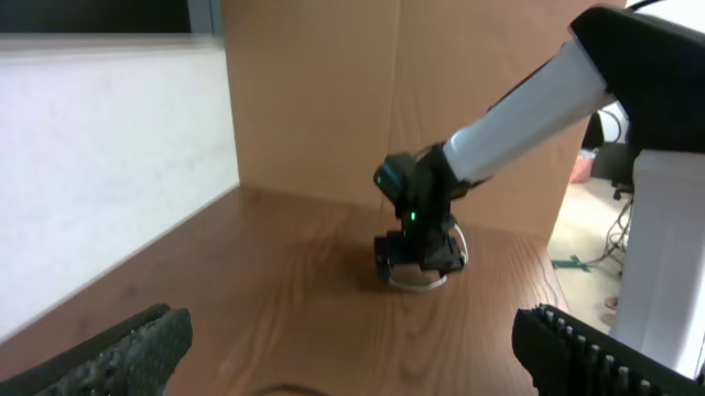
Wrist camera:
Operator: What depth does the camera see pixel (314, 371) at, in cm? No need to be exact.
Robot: Around 48 cm.
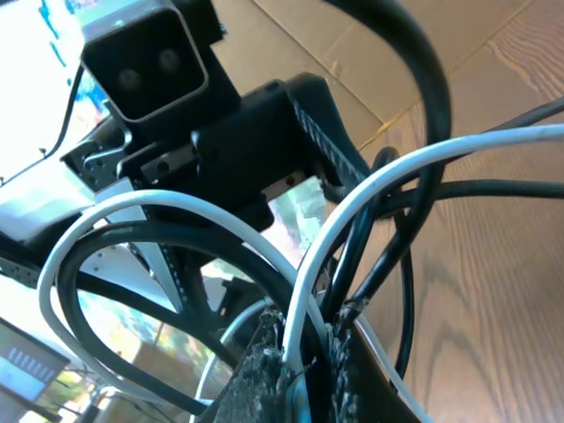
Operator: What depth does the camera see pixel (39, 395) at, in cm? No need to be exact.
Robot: Around 157 cm.
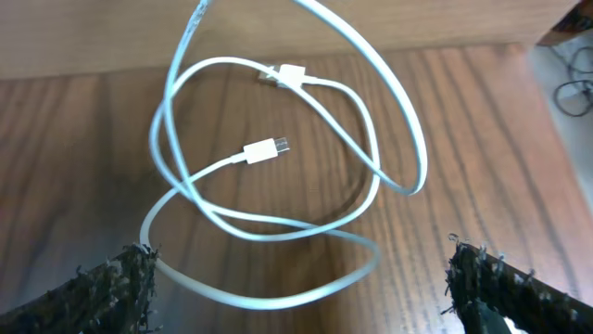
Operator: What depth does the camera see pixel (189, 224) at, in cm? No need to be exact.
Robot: Around 16 cm.
